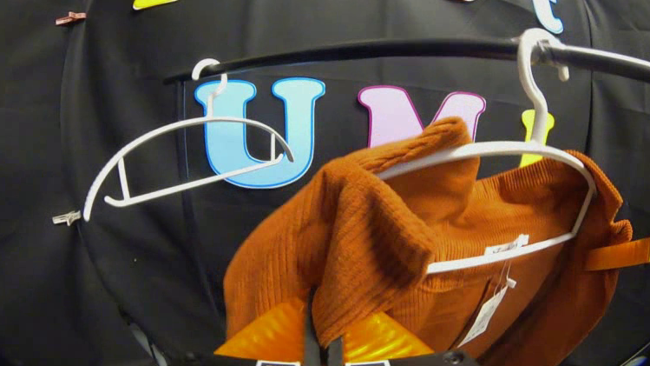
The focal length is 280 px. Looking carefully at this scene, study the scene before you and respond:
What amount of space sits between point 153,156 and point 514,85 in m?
1.080

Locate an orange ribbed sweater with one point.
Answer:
[377,235]

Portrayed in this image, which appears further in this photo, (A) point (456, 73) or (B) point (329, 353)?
(A) point (456, 73)

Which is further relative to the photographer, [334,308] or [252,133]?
[252,133]

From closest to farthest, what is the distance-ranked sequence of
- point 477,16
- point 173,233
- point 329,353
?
point 329,353 → point 477,16 → point 173,233

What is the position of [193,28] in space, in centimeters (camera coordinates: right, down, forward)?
(-35.5, -46.3, 57.4)

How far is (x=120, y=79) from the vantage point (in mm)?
601

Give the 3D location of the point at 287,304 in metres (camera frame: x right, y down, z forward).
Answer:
(-0.017, 0.066, 0.120)

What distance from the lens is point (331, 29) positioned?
0.597 meters

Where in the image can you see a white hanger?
(508, 149)

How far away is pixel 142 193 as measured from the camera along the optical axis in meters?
0.720

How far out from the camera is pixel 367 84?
25.46 inches

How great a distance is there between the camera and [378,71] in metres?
0.634

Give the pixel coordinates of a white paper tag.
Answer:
[486,312]

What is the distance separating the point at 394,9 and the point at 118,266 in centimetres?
130.9

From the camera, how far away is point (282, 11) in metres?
0.574

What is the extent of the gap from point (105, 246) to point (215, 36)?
2.902 feet

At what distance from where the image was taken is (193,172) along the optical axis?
70.5 centimetres

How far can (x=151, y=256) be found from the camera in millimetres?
793

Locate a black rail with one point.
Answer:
(377, 49)

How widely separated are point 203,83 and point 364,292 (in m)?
0.696
